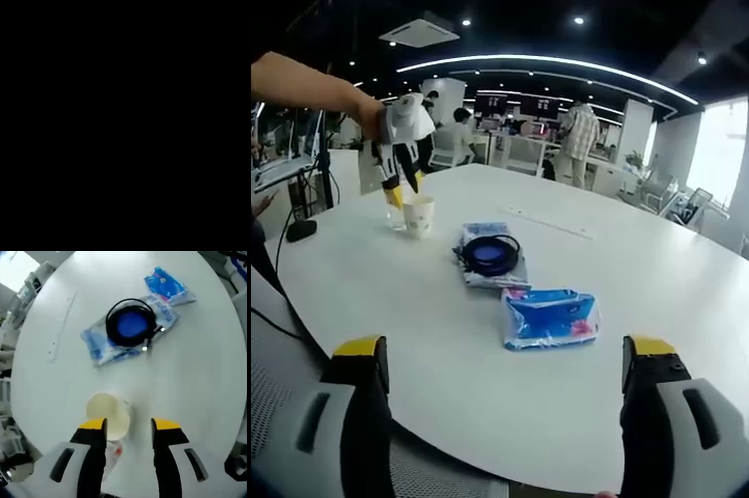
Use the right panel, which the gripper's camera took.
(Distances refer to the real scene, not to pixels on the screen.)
Distance (the point at [635, 168], the point at [533, 68]):
353 centimetres
distance the point at [373, 182] to the point at [568, 412]:
391 centimetres
the point at [533, 68] depth value:
393 centimetres
range to the point at [635, 168]:
287 centimetres
lens-to-point at [653, 363] distance:
7 centimetres
closest between the point at [676, 209] and the point at [568, 412]:
the point at [568, 412]
more distant: the point at [668, 171] or the point at [373, 182]:
the point at [668, 171]
